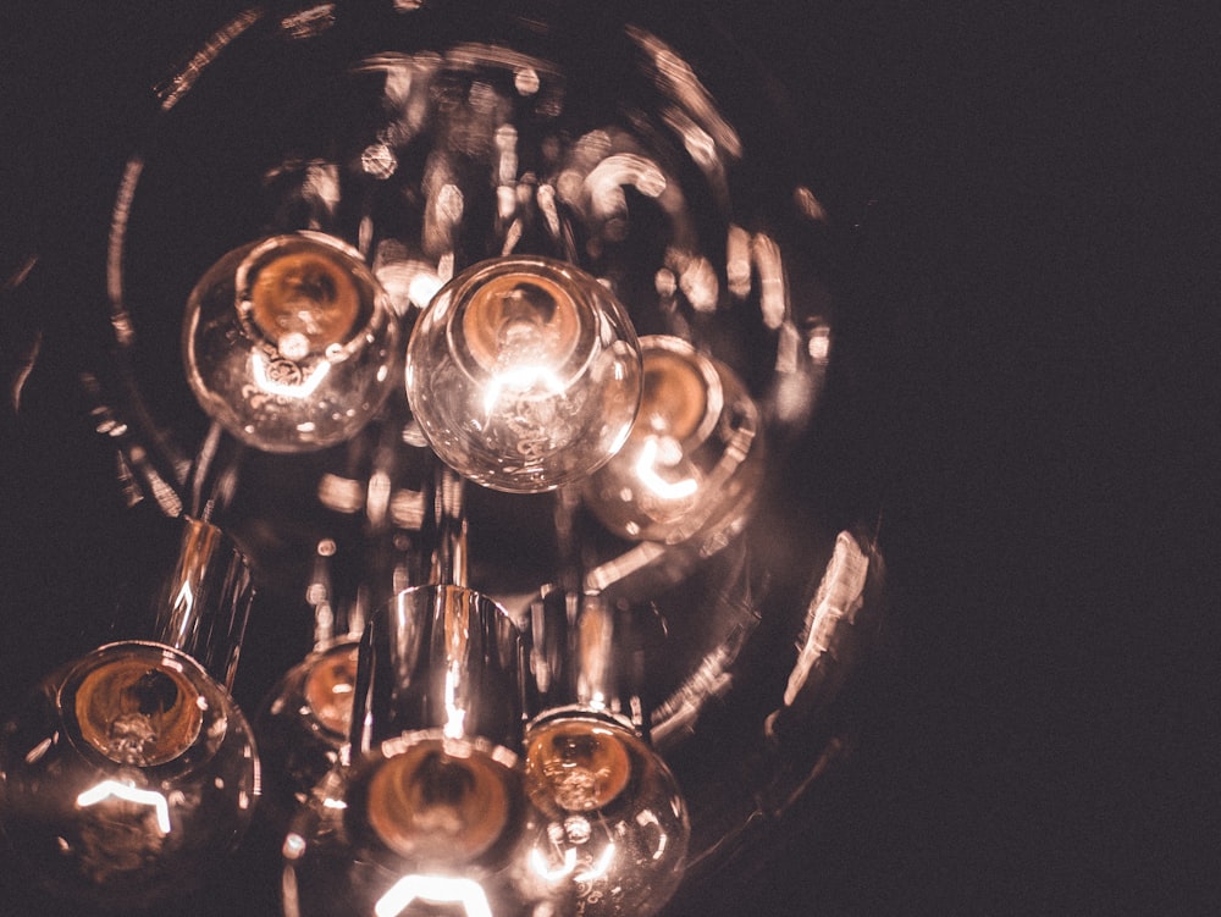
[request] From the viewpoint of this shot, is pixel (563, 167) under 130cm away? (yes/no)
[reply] yes
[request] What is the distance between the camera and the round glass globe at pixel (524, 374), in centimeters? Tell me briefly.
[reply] Looks like 46.3cm.
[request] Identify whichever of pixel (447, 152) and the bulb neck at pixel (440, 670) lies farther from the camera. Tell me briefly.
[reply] Pixel (447, 152), I'd say.
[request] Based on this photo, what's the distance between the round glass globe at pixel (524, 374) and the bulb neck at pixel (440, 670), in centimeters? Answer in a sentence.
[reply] My estimate is 11.3cm.
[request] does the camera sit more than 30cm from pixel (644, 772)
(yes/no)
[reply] yes
